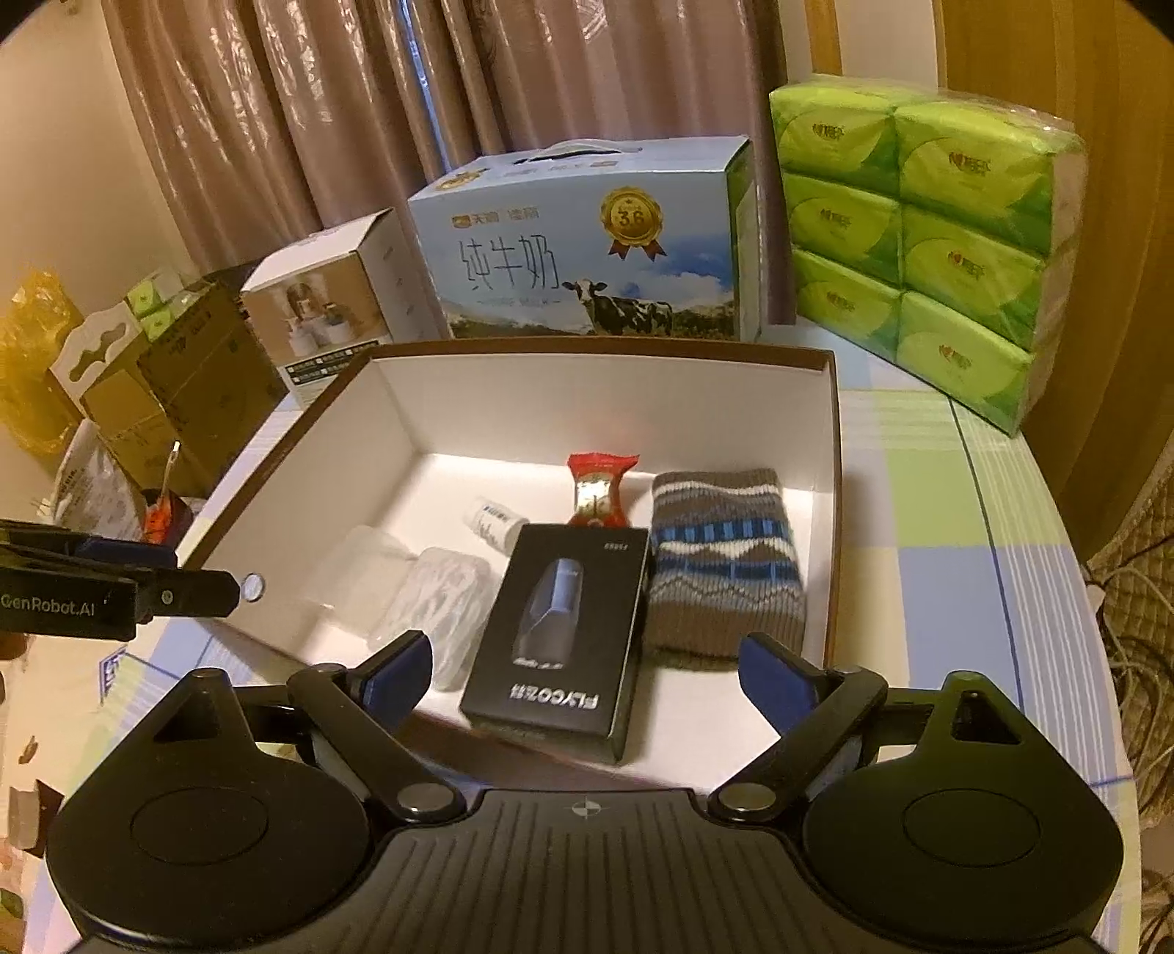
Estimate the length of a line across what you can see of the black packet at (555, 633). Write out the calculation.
Real size: about 8.3 cm
Opposite edges: (487, 622), (638, 648)
Apparent size = sqrt((638 - 487)^2 + (648 - 622)^2) = 153 px
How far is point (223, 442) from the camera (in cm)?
105.2
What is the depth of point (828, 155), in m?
0.354
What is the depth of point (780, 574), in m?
0.297
